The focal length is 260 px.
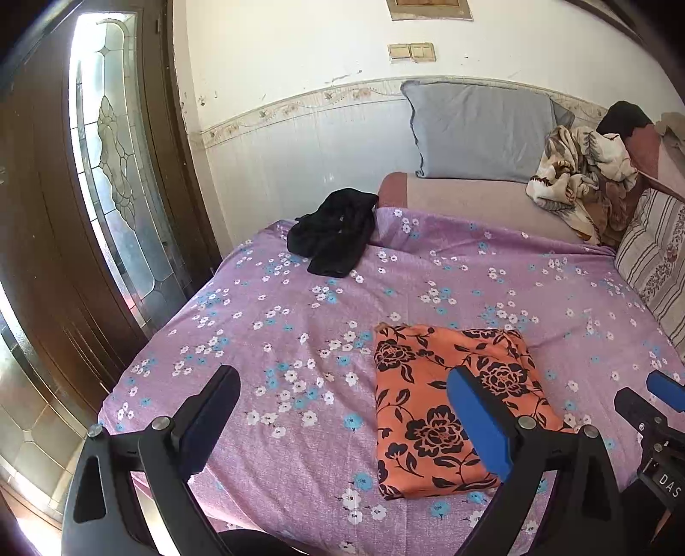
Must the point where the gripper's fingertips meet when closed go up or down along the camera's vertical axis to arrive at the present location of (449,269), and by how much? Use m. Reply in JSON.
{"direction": "up", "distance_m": 0.097}

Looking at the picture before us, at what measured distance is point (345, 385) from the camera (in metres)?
0.394

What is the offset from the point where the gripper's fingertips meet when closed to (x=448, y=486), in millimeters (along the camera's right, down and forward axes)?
(106, 158, 62)

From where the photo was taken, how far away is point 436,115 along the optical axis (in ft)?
2.217

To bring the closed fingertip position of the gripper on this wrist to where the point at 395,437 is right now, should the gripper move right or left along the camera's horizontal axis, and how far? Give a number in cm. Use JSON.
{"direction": "right", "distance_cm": 5.9}

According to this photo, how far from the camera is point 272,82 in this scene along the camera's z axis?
31.74 inches

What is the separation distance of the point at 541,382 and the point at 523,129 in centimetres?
81.6

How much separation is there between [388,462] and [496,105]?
1010mm

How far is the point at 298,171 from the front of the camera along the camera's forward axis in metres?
1.017

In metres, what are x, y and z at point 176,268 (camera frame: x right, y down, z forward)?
(-0.733, -0.110, 0.996)

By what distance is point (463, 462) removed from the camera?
0.672ft

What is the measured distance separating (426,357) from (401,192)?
22.66 inches

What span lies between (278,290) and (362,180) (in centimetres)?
59.5

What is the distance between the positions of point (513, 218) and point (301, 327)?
0.661 meters

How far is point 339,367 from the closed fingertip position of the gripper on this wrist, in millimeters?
311

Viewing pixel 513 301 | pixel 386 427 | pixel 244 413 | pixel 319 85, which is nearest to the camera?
pixel 386 427

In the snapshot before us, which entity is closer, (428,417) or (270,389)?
(428,417)

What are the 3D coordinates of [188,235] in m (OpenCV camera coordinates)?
(-0.710, -0.271, 1.046)

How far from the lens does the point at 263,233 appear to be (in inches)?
38.62

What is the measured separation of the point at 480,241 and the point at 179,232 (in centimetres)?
118.2

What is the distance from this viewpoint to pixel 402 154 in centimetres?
87.5

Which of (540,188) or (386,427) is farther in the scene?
(540,188)

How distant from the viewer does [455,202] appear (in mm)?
688

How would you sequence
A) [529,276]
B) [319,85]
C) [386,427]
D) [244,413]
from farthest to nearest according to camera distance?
1. [319,85]
2. [529,276]
3. [244,413]
4. [386,427]

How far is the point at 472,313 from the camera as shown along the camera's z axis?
1.617 ft

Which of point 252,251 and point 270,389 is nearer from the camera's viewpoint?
point 270,389

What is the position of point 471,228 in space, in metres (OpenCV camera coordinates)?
(0.366, -0.184, 0.664)
